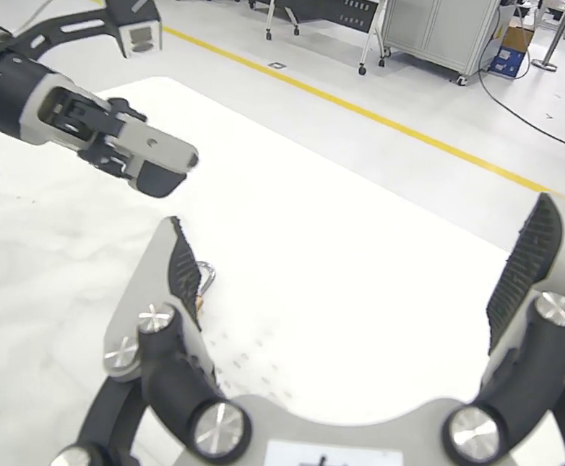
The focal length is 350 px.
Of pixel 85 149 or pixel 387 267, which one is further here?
pixel 387 267

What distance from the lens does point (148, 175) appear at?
28.7 centimetres

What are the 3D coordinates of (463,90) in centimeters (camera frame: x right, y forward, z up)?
(172.1, 292.6, 134.6)

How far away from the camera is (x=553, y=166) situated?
6.875ft

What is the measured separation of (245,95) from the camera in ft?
8.132

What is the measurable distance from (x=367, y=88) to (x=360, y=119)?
578 millimetres

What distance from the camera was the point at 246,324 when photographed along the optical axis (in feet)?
1.192

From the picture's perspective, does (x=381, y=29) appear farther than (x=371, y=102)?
Yes

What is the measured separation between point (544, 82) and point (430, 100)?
6.629 feet

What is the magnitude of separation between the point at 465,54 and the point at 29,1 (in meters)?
4.327

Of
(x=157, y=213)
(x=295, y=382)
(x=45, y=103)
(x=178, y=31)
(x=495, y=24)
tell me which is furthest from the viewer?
(x=178, y=31)

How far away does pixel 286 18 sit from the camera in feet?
12.965

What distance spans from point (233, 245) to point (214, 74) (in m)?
2.611

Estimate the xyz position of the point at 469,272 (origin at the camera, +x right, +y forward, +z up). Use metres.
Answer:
(0.239, 0.412, -0.050)

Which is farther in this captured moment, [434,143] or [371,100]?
[371,100]

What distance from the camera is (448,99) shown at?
2738 mm

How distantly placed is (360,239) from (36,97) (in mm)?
352

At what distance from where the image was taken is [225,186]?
0.506 m

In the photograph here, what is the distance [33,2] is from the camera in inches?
130.73

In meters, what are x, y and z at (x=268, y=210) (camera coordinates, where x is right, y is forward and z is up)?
(-0.015, 0.474, 0.032)

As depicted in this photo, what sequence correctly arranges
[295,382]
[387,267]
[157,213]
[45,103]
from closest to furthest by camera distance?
1. [45,103]
2. [295,382]
3. [387,267]
4. [157,213]

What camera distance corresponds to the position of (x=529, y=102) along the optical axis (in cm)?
288.1

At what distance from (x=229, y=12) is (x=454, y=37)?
260.6 centimetres
